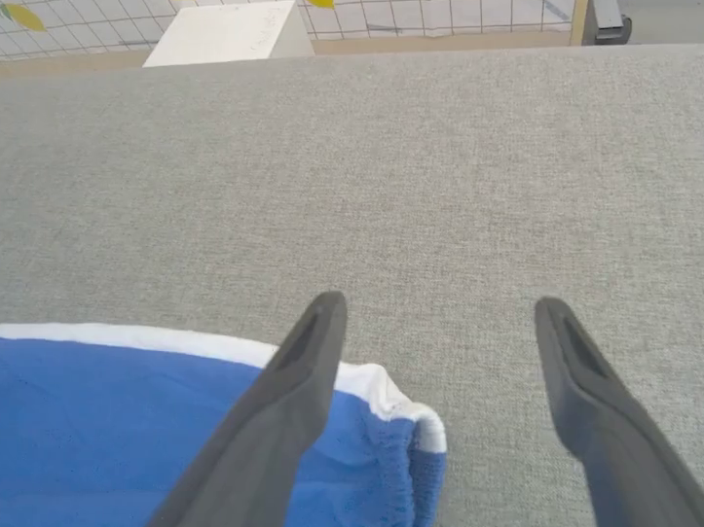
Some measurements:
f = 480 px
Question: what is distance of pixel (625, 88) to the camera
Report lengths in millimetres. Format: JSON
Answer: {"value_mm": 255}

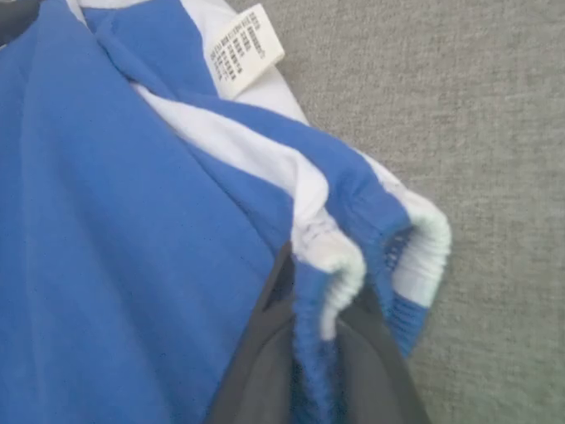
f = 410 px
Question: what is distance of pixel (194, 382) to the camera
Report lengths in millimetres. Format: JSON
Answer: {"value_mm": 97}

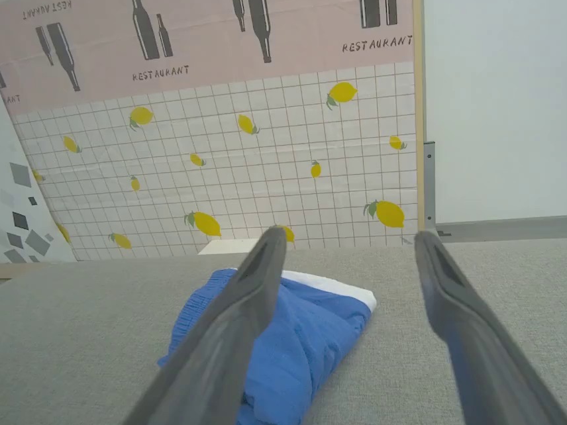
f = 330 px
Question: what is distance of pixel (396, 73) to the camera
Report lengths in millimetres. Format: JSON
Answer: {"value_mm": 782}

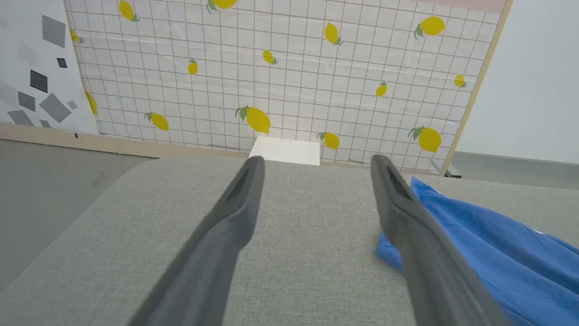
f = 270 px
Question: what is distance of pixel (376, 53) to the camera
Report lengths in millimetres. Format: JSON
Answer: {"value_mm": 777}

